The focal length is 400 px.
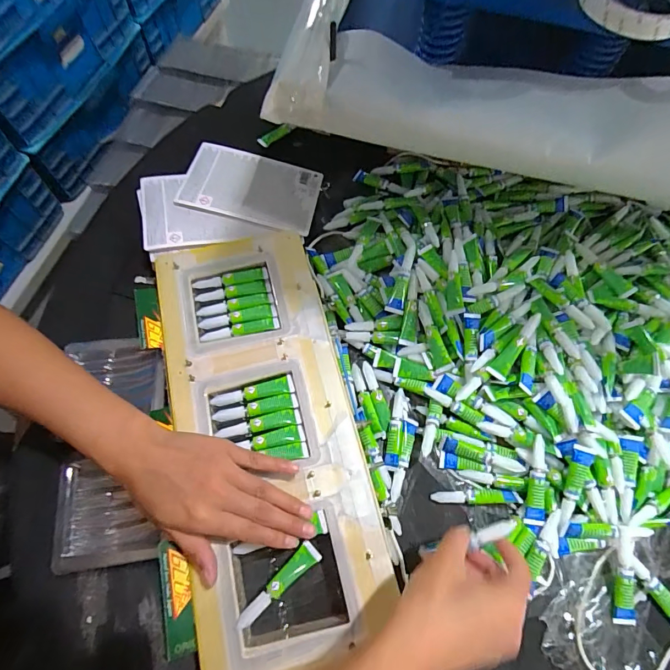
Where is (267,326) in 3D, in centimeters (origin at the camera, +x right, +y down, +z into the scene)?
(-7.3, -0.9, 43.4)

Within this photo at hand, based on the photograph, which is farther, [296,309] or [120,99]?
[120,99]

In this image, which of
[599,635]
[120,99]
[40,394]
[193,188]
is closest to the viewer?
[40,394]

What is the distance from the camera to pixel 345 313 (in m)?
0.464

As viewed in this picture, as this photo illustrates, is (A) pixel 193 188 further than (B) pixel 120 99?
No

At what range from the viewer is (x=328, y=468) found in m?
0.374

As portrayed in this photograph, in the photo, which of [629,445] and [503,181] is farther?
[503,181]

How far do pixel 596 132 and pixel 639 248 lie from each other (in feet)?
0.641

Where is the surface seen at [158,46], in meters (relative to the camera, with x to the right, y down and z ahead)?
(-0.359, -0.587, 0.823)

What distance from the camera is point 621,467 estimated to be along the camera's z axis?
0.387 meters

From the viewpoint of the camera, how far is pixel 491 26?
0.365 meters

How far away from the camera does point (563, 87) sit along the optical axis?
14.86 inches

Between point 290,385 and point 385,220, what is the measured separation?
0.245 metres

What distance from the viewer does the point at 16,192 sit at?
645 millimetres

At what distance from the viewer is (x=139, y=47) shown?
2.598 feet

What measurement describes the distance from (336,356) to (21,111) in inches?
25.00

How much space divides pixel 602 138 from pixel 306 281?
1.019ft

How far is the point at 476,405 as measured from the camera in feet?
1.337

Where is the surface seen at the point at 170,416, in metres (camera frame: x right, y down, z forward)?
(-0.159, 0.079, 0.393)

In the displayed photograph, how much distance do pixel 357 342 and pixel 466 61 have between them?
11.98 inches

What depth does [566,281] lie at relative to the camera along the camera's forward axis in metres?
0.452

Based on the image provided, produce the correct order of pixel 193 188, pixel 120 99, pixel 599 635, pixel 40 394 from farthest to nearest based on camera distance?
pixel 120 99, pixel 193 188, pixel 599 635, pixel 40 394

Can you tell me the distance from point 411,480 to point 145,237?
40.2 cm
